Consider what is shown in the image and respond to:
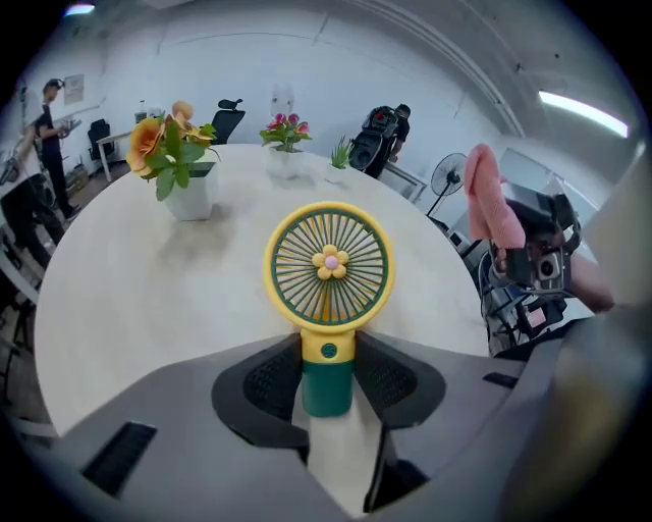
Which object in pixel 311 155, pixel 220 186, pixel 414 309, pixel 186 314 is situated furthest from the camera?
pixel 311 155

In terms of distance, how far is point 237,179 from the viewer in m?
0.296

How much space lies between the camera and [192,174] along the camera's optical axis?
14.1 cm

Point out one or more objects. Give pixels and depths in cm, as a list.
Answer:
- fan (328, 276): 9.6 cm

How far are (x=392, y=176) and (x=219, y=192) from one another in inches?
116.95

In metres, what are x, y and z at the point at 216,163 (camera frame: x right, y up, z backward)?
(-0.164, 0.145, -0.181)

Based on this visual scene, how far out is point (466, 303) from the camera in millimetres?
245

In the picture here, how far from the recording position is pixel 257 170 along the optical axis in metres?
0.354

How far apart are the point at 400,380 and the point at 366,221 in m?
0.089

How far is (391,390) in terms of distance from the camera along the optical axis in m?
0.059

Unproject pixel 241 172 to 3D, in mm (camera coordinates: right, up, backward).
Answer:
(-207, 216, -326)

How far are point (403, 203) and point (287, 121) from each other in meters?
0.468

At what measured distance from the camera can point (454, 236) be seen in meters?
2.634

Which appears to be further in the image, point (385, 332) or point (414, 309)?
point (414, 309)

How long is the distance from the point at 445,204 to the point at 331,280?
414.8cm

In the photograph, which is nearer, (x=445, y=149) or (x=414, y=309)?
(x=414, y=309)

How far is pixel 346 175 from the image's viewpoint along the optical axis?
537 mm

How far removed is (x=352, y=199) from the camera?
391 millimetres
